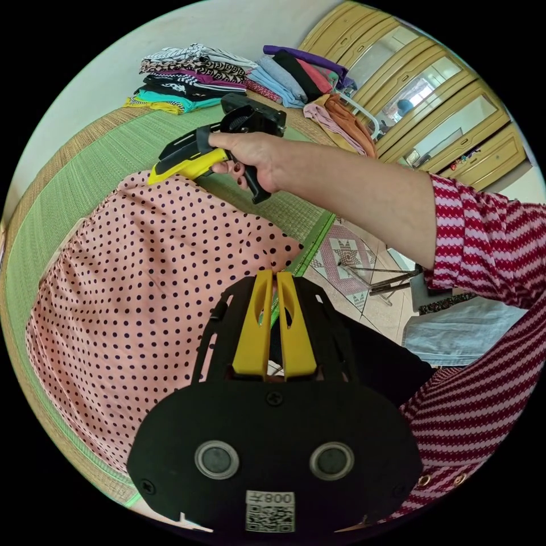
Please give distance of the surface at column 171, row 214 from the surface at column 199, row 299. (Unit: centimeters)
About 16.1 cm apart.
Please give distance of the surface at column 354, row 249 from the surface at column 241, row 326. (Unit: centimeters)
About 142.1 cm apart.
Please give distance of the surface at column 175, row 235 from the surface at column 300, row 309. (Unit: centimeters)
About 23.9 cm apart.
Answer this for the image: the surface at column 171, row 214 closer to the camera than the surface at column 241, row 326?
no
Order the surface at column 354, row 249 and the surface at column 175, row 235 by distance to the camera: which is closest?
It looks like the surface at column 175, row 235 is nearer.
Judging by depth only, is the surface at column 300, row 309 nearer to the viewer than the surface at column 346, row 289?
yes
